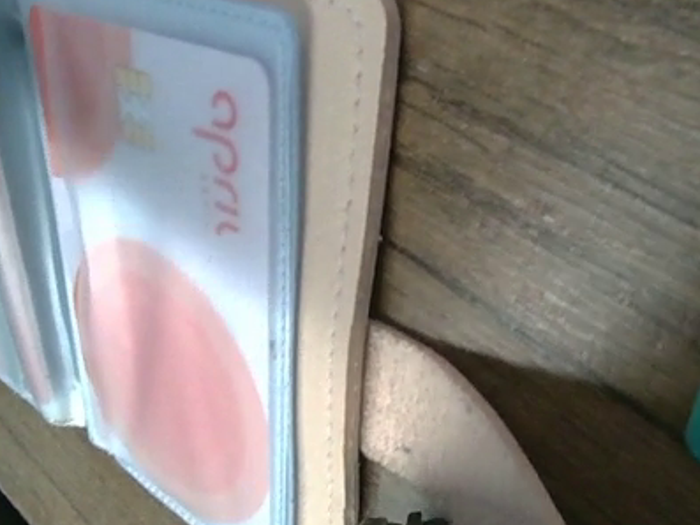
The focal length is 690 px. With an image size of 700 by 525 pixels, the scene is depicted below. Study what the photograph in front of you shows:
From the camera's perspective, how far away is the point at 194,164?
0.096 meters

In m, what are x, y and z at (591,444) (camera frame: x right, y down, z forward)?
(0.027, 0.021, 0.074)

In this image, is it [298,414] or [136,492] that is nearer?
[298,414]

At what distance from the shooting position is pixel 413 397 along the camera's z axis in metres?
0.087

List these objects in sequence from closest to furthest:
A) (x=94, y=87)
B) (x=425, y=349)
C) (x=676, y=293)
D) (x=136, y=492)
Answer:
1. (x=676, y=293)
2. (x=425, y=349)
3. (x=94, y=87)
4. (x=136, y=492)

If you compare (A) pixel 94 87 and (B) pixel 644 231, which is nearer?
(B) pixel 644 231

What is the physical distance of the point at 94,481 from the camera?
18.0cm

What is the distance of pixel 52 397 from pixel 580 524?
118 mm

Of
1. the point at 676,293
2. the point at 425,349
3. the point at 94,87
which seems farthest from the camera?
the point at 94,87

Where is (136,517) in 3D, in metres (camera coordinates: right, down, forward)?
(-0.053, 0.063, 0.168)

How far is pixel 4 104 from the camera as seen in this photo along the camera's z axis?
0.122m

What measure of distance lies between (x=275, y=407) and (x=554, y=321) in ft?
0.150

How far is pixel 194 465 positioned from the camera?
123 mm

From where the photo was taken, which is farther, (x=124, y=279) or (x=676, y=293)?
(x=124, y=279)

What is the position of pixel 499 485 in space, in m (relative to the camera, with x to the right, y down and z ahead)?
(0.018, 0.026, 0.078)

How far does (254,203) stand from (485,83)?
3.4 centimetres

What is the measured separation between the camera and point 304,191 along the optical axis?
86 millimetres

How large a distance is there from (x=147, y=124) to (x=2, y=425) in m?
0.158

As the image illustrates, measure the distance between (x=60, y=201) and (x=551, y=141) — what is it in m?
0.090

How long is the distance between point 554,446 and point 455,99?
0.041 metres

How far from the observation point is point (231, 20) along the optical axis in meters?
0.085

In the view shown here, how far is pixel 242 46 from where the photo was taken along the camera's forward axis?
0.276ft

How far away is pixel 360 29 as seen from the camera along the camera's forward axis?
0.249ft
